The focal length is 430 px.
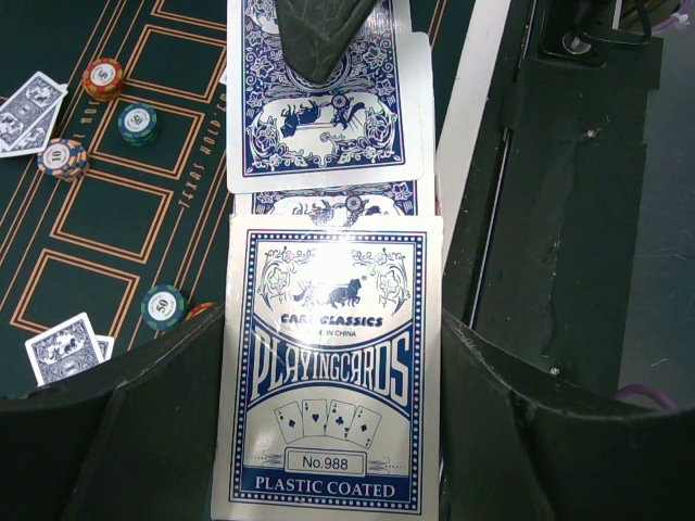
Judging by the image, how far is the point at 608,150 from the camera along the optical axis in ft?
1.40

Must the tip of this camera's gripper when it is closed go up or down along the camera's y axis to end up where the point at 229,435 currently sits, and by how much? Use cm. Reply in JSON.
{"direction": "down", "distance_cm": 3.2}

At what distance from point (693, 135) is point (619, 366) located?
0.827ft

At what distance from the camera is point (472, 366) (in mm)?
92

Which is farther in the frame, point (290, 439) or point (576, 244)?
point (576, 244)

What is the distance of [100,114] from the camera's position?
45.7cm

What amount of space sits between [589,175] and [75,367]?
53.1 cm

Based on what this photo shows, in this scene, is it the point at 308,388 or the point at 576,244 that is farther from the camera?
the point at 576,244

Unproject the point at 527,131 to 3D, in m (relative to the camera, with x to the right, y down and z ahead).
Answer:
(0.187, -0.138, 0.437)

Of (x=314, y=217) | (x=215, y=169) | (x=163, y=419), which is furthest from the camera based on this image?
(x=215, y=169)

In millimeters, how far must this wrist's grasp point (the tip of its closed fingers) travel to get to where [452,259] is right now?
284

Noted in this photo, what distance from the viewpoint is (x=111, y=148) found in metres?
0.45

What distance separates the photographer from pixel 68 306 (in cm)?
41.0

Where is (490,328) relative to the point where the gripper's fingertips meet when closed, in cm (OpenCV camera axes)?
(13.9, 4.1, 24.6)

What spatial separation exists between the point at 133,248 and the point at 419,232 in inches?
14.78

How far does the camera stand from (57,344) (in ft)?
1.32

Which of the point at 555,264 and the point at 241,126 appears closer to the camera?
the point at 241,126

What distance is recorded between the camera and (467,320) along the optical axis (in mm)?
401

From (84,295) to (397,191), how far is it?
392mm

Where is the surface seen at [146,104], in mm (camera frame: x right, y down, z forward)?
(-207, -167, 440)

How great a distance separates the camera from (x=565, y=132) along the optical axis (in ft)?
1.42

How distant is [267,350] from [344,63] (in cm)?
9.7

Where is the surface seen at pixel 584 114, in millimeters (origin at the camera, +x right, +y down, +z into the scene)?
(248, -156, 437)

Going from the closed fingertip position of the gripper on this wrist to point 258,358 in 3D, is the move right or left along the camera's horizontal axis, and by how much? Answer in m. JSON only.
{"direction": "left", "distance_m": 0.020}

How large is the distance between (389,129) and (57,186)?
439 millimetres

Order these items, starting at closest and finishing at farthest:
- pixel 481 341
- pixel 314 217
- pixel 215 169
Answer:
pixel 481 341 → pixel 314 217 → pixel 215 169

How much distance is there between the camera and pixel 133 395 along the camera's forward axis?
7.5cm
